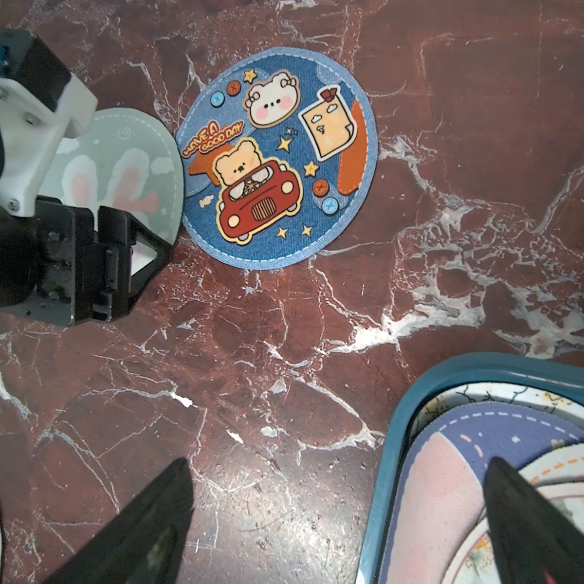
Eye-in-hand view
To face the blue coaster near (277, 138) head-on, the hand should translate 51 millimeters to the left and 68 millimeters up.
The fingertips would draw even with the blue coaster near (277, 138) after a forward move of 237 millimeters.
